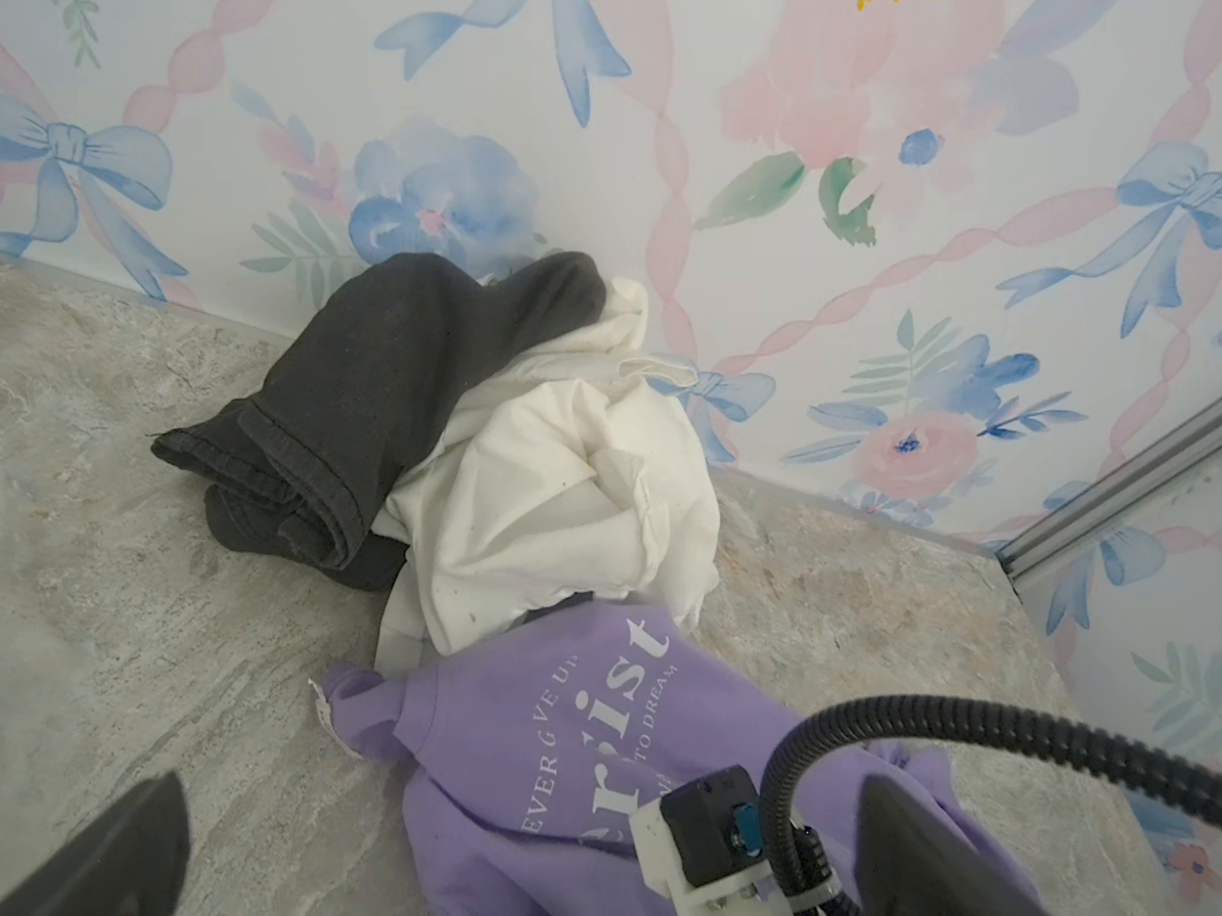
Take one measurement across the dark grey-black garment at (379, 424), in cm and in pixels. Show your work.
True size ≈ 28.8 cm
Edge pixels: (230, 547), (586, 255)
Size in the image = sqrt((586 - 230)^2 + (547 - 255)^2) = 460 px
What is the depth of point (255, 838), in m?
0.371
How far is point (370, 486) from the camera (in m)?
0.366
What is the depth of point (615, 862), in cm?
39.3
